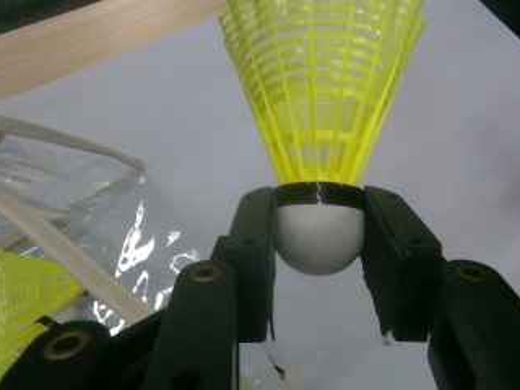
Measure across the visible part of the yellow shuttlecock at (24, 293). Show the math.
True size ≈ 5.7 cm
Edges: (1, 250), (37, 318)
Size in the image = √((37 − 1)² + (318 − 250)²) = 77 px
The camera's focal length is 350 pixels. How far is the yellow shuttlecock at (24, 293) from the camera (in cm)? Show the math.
Distance from the camera = focal length × true size ÷ size in the image = 350 × 5.7 ÷ 77 = 25.9 cm
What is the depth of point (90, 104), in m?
0.367
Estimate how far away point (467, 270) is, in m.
0.072
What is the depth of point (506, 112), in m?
0.466
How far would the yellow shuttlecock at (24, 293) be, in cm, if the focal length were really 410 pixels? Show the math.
Distance from the camera = focal length × true size ÷ size in the image = 410 × 5.7 ÷ 77 = 30.4 cm
